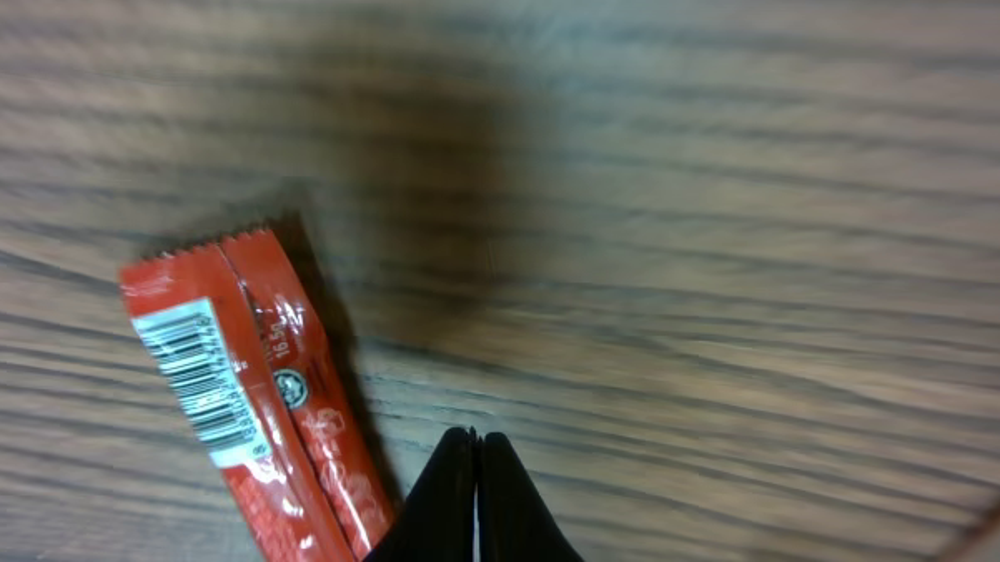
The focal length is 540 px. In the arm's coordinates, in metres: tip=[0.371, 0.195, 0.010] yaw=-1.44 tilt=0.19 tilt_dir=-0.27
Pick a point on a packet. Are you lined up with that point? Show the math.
Packet: pixel (225, 321)
Where the gripper would land: (474, 402)
Offset right in the picture ≈ -0.044 m
Offset up in the picture ≈ 0.024 m
Picture right, in the arm's axes = (cos(yaw), sin(yaw)) = (cos(-1.44), sin(-1.44)) = (0.130, -0.991)
Picture up, in the arm's axes = (-sin(yaw), cos(yaw)) = (0.991, 0.130)
Move = offset right · picture right + offset up · picture up = -0.044 · (0.130, -0.991) + 0.024 · (0.991, 0.130) = (0.018, 0.047) m
Goal = tip + move = (0.371, 0.195) + (0.018, 0.047) = (0.389, 0.242) m
Distance to move = √(0.018² + 0.047²) = 0.050 m
Lined up (within 0.02 m)? 0.050 ≥ 0.02, so no
